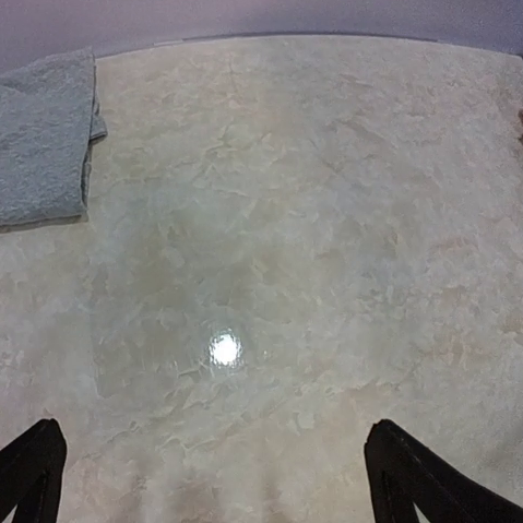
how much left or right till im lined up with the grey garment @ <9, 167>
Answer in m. 0.225 metres to the left
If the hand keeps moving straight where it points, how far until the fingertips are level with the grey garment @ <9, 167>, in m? 0.302 metres
